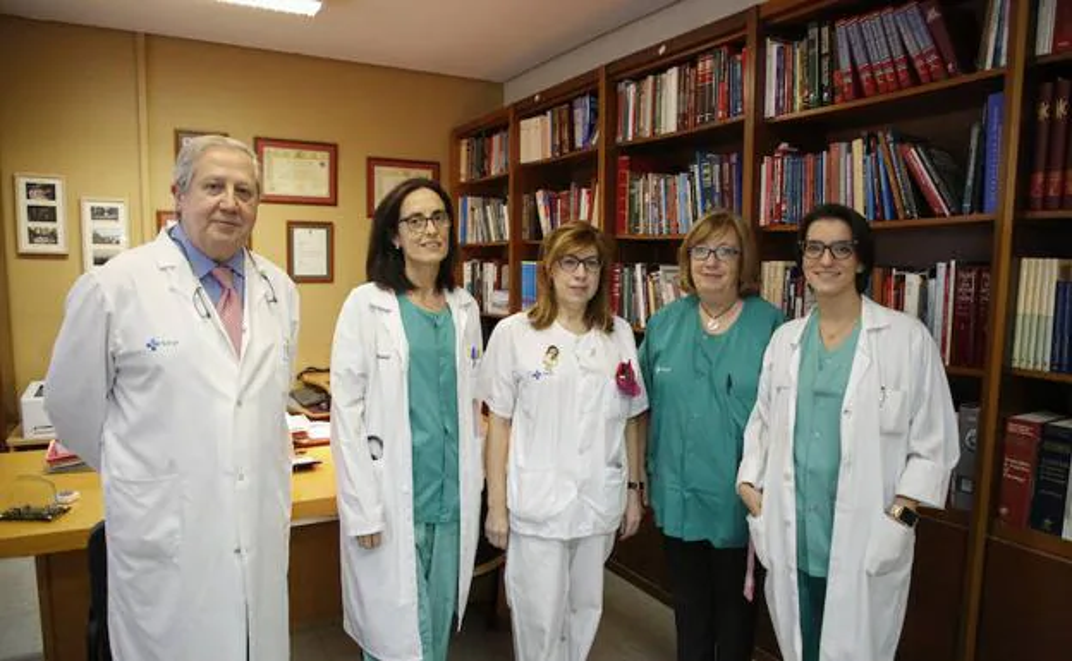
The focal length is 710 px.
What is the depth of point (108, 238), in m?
3.762
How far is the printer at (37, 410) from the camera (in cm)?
328.3
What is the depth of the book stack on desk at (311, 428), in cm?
266.0
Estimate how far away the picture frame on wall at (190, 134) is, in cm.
391.0
